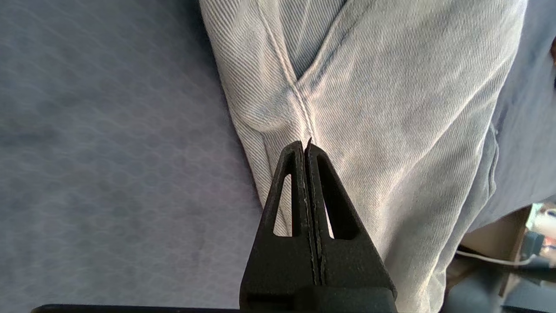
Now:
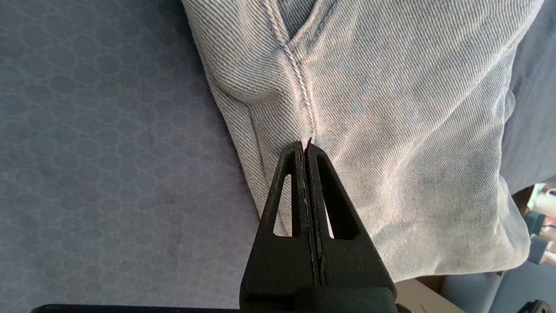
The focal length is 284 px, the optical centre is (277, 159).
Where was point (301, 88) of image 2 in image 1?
[306, 119]
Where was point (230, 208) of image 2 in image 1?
[243, 219]
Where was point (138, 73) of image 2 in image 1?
[178, 109]
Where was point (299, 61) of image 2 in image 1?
[304, 98]
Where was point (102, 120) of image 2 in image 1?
[148, 146]
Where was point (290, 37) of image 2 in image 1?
[297, 78]
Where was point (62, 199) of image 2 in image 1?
[113, 209]
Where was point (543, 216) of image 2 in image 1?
[542, 237]
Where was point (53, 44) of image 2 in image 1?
[118, 89]
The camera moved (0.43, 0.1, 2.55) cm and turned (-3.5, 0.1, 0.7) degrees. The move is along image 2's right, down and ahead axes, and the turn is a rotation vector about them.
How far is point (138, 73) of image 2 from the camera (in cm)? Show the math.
Same point in image 1: (178, 109)
Lens distortion: small
Corrected for the turn = (178, 109) rotated by (3.5, -0.1, -0.7) degrees = (175, 92)
Parallax in x = 175 - 138 = 37 px
Pixels from centre = 175 - 277 = -102 px
Depth = (focal length × move right - pixels from centre × move ahead) / parallax = (284 × 0.43 - (-102) × 2.55) / 37 = (122.12 - (-260.1)) / 37 = 382.22 / 37 = 10.3 cm
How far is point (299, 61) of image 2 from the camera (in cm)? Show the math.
Same point in image 1: (304, 98)
Lens distortion: small
Corrected for the turn = (304, 98) rotated by (3.5, -0.1, -0.7) degrees = (303, 79)
Parallax in y = 79 - 61 = 18 px
Pixels from centre = 79 - 159 = -80 px
Depth = (focal length × move down - pixels from centre × move ahead) / parallax = (284 × 0.1 - (-80) × 2.55) / 18 = (28.4 - (-204)) / 18 = 232.4 / 18 = 12.9 cm
